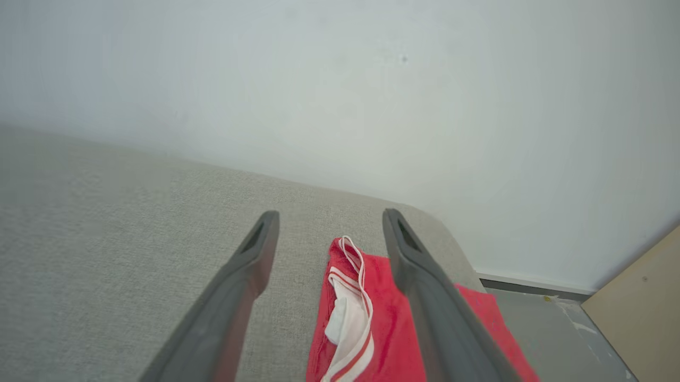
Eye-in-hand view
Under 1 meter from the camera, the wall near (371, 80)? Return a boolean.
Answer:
True
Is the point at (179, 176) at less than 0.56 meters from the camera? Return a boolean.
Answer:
True
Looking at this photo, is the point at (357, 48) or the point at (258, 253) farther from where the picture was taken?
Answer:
The point at (357, 48)
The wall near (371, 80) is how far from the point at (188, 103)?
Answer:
0.351 meters
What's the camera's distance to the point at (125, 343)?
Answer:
0.173 meters
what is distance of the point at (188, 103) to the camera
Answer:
0.495 meters
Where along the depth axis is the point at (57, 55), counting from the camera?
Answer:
0.437 meters
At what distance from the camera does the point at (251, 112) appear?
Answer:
0.506 meters
